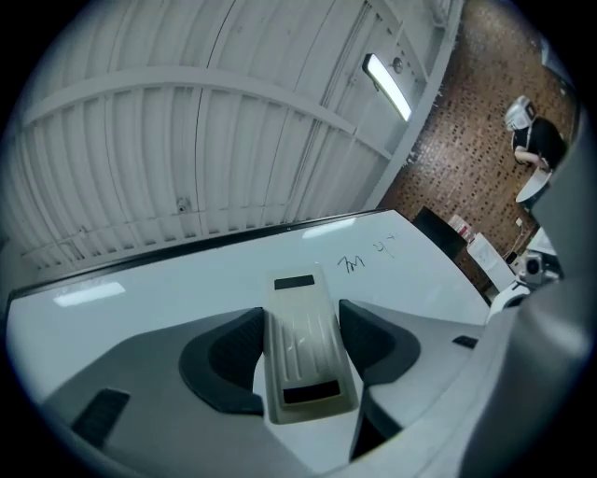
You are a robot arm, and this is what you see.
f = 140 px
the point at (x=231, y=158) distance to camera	107 cm.
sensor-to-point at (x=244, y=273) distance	16 cm.
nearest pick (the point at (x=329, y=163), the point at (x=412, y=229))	The point at (x=412, y=229).
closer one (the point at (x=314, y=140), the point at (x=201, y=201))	The point at (x=201, y=201).
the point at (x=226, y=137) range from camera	92 cm.
